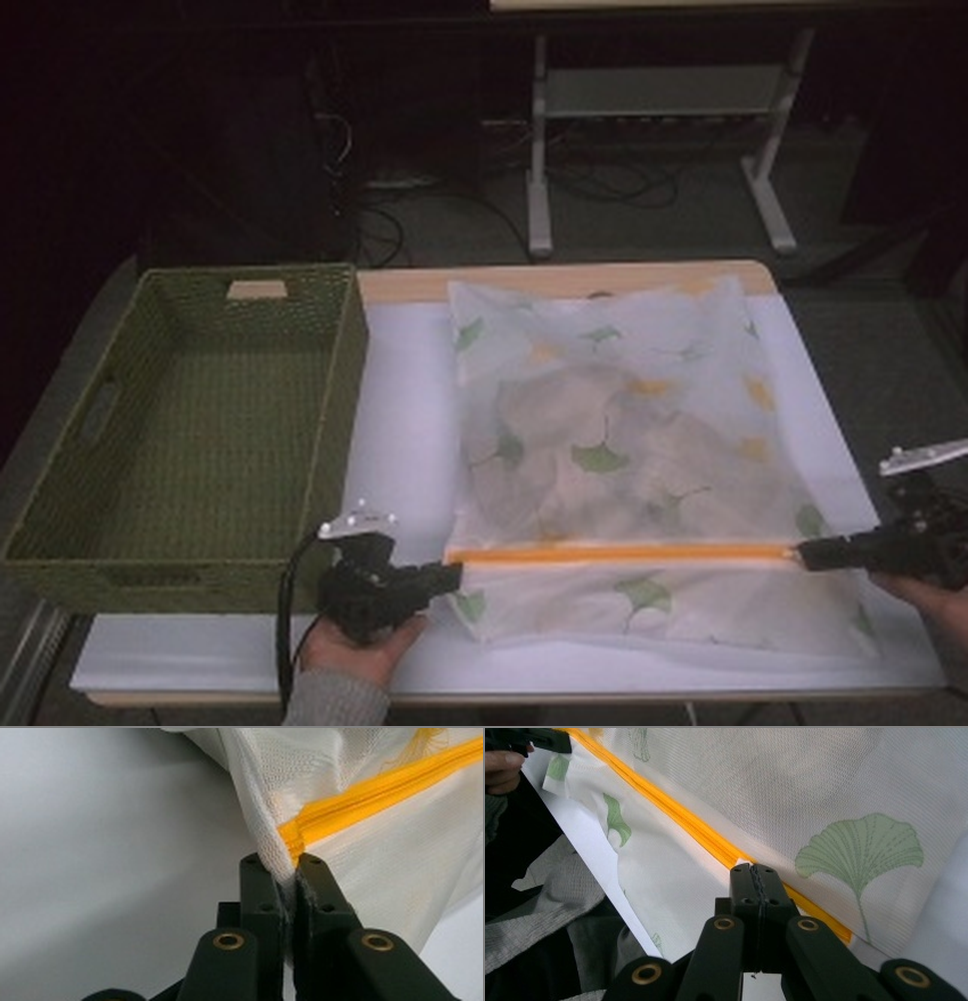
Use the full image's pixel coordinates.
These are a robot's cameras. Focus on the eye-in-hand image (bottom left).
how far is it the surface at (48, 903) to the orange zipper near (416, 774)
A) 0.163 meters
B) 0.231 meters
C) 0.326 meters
A)
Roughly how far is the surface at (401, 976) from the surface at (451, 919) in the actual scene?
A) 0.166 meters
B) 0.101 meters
A)
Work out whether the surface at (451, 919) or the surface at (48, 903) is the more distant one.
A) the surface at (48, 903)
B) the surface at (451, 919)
B)
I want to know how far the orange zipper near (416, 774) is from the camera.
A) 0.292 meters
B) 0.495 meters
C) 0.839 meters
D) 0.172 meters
D)
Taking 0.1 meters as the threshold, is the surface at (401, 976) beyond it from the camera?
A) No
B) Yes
A)
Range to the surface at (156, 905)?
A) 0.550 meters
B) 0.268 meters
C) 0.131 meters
C)
